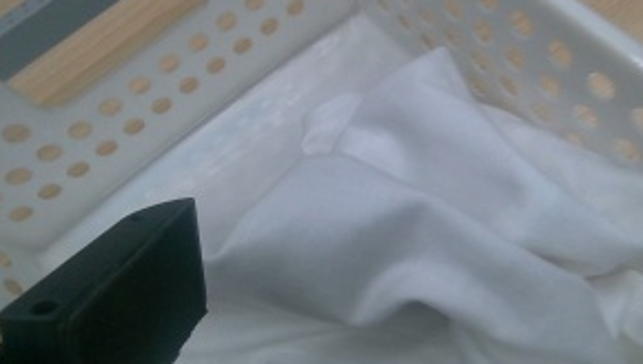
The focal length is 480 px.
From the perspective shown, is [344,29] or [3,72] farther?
[344,29]

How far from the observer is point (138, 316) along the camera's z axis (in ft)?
0.245

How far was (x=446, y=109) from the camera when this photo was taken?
0.142m

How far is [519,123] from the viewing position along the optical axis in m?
0.161

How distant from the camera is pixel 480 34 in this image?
0.157 meters

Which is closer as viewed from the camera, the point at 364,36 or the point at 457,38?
the point at 457,38

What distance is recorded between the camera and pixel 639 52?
0.352 ft

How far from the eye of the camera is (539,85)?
5.72 inches

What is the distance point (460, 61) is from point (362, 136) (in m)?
0.052

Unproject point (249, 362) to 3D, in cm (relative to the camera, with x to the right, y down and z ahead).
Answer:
(-2.7, 6.9, 18.7)

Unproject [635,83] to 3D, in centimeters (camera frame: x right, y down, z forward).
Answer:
(7.7, -2.4, 11.0)

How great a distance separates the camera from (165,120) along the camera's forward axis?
0.745 ft

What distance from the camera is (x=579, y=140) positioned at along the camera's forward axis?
0.474 ft

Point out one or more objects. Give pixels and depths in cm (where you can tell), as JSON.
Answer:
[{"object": "basket wall", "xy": [570, 63], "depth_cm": 12.6}, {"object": "cloth", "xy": [426, 254]}]

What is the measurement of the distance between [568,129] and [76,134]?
188 mm

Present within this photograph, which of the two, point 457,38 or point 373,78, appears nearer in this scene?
point 457,38

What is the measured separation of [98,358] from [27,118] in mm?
157

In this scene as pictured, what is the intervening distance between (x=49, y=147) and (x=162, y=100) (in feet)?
0.155
